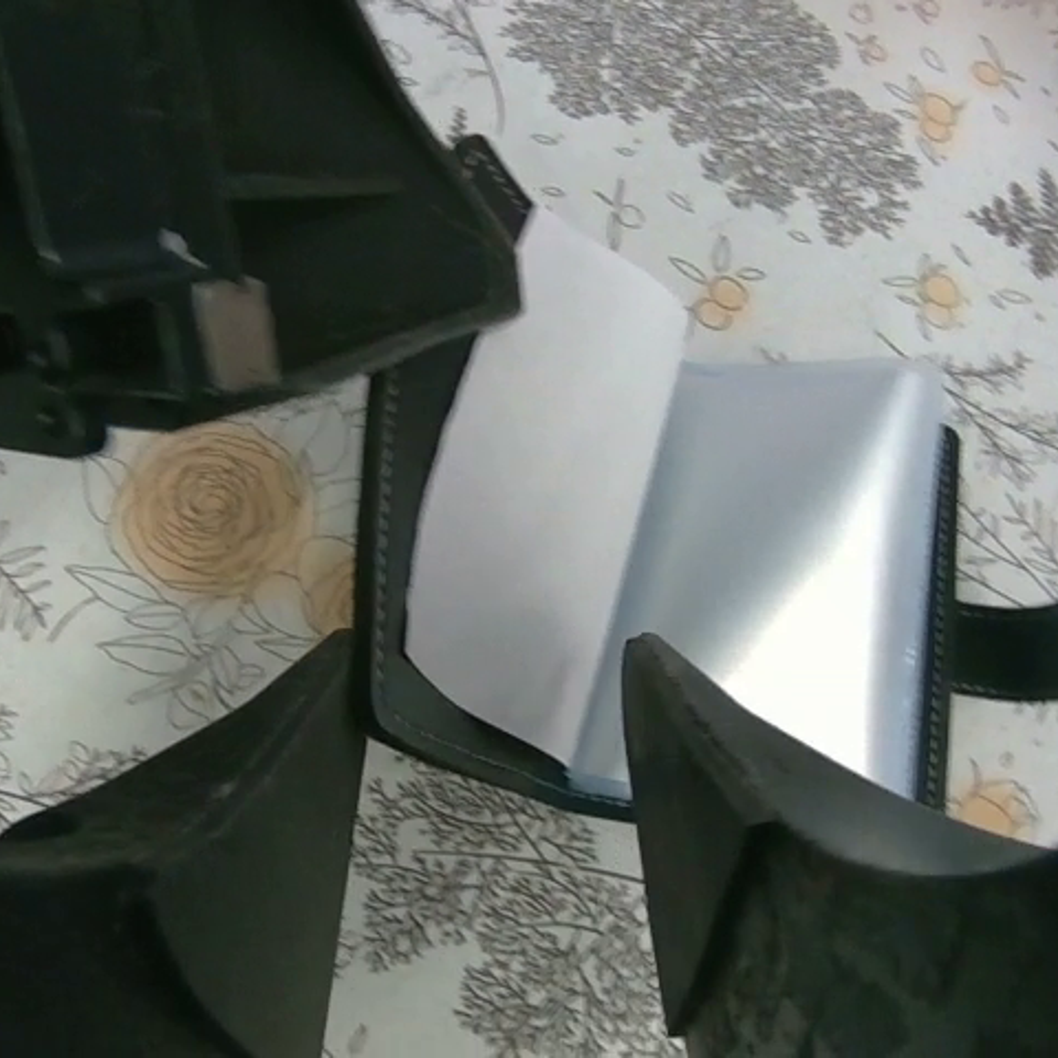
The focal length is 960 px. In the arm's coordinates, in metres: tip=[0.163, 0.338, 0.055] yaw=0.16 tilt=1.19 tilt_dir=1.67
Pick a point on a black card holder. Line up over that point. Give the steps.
Black card holder: at (1026, 655)
Spot straight below the gripper: (483, 672)
Offset right in the image ≈ 0.113 m
Offset up in the image ≈ 0.008 m
Image right, in the arm's axes = (cos(yaw), sin(yaw)) = (cos(0.16), sin(0.16)) = (0.987, 0.159)
Image up, in the arm's axes = (-sin(yaw), cos(yaw)) = (-0.159, 0.987)
Move = offset right × image right + offset up × image up = 0.113 × (0.987, 0.159) + 0.008 × (-0.159, 0.987) = (0.110, 0.026) m
Goal = tip + move = (0.163, 0.338) + (0.110, 0.026) = (0.273, 0.364) m
Length of the move = √(0.110² + 0.026²) = 0.113 m
Lined up already (within 0.02 m)? 0.113 ≥ 0.02, so no
